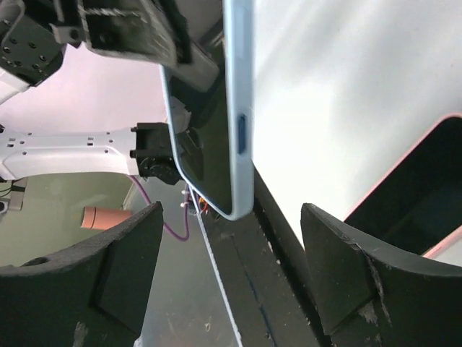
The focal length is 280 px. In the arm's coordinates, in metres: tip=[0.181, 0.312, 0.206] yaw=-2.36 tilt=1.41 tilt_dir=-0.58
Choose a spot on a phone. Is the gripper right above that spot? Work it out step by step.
Phone: pixel (212, 146)
Where the gripper would land: (231, 207)
Offset right in the picture ≈ 0.011 m, ignoring height (the point only appears left of the landing spot because of the viewpoint)
Offset up in the picture ≈ 0.024 m
Picture right, in the arm's axes = (cos(yaw), sin(yaw)) = (cos(-2.36), sin(-2.36)) = (-0.710, -0.704)
Picture up, in the arm's axes = (-sin(yaw), cos(yaw)) = (0.704, -0.710)
Move = offset right * picture right + offset up * picture up = 0.011 * (-0.710, -0.704) + 0.024 * (0.704, -0.710) = (0.009, -0.025) m
Target = tip + move = (0.181, 0.312) + (0.009, -0.025) = (0.190, 0.287) m
Length of the move = sqrt(0.009^2 + (-0.025)^2) = 0.027 m
Lined up (within 0.02 m)? 0.027 >= 0.02, so no
